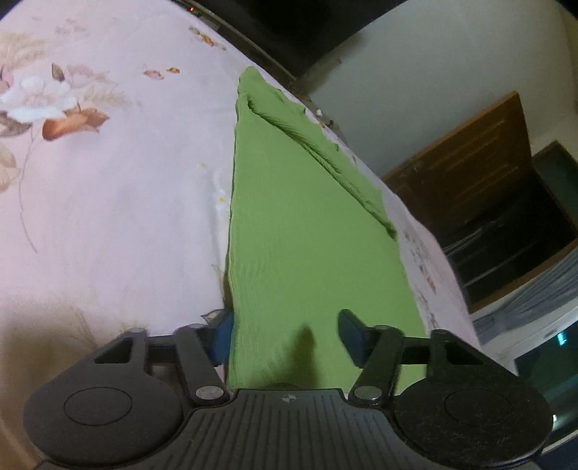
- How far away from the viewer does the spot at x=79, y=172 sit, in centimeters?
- 10.3 centimeters
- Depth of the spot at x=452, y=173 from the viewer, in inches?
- 62.9 inches
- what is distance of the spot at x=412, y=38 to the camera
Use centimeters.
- 102.7 centimeters
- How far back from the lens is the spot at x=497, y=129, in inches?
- 51.9 inches
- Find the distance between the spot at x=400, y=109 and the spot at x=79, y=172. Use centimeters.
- 168.1 centimeters
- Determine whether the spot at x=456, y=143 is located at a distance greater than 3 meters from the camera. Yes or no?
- no
